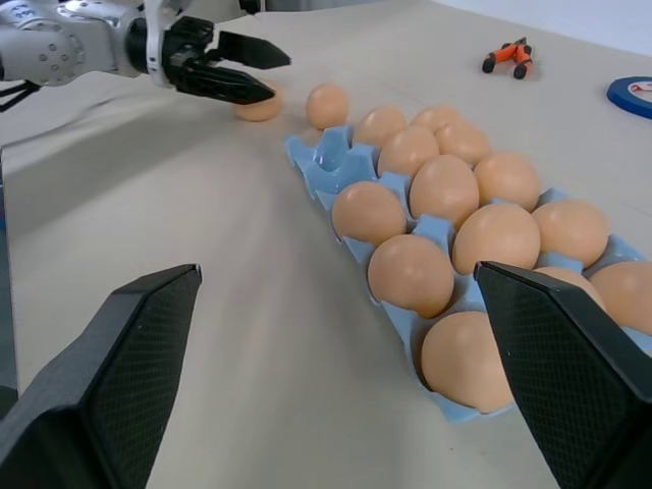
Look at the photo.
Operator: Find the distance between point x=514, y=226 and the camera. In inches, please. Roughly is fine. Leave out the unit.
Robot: 8
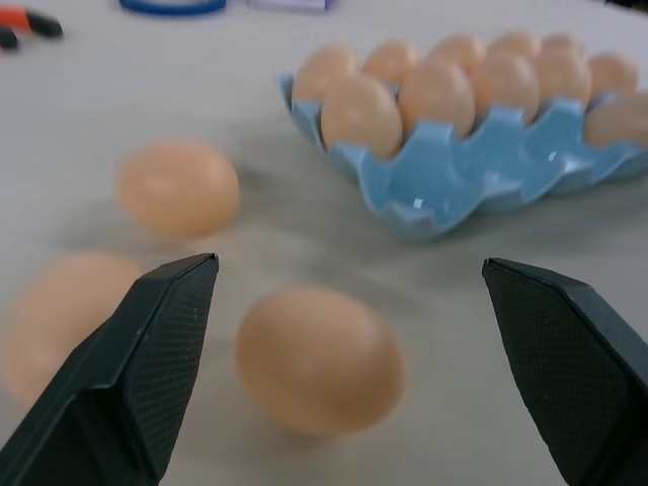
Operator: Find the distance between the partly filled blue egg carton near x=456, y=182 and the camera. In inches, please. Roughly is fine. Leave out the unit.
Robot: 7
